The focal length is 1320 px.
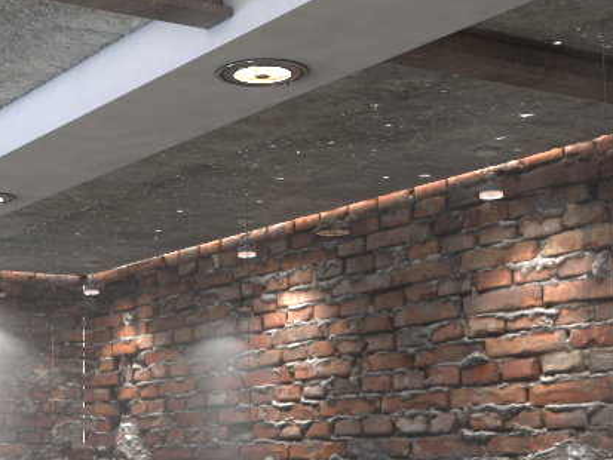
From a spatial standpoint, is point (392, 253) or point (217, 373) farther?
point (217, 373)

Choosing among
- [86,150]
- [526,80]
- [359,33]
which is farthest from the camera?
[86,150]

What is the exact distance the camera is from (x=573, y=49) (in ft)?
10.5

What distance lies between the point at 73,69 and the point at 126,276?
168cm

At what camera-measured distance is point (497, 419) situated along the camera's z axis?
3.28m

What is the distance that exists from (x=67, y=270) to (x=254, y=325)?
1.41 metres

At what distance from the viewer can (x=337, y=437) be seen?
379 centimetres

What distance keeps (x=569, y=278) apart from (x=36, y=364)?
299cm

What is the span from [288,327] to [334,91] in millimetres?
792

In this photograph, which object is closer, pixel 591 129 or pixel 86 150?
pixel 591 129

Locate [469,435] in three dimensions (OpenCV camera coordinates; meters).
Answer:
(0.41, 0.52, 3.35)

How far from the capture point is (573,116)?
3167 millimetres

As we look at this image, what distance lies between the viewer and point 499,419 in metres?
3.27

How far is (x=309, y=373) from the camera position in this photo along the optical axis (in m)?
3.92

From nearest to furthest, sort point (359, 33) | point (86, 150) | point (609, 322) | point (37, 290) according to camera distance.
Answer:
1. point (359, 33)
2. point (609, 322)
3. point (86, 150)
4. point (37, 290)

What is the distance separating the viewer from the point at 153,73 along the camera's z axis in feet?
9.78

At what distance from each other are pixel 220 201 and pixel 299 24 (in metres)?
1.82

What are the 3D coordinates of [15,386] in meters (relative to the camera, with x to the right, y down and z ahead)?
(-1.28, 0.69, 5.67)

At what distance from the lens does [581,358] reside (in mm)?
3081

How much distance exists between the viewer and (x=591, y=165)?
3109mm

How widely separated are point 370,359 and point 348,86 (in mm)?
758

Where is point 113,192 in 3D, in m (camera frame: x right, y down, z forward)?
(-0.72, -0.14, 4.91)
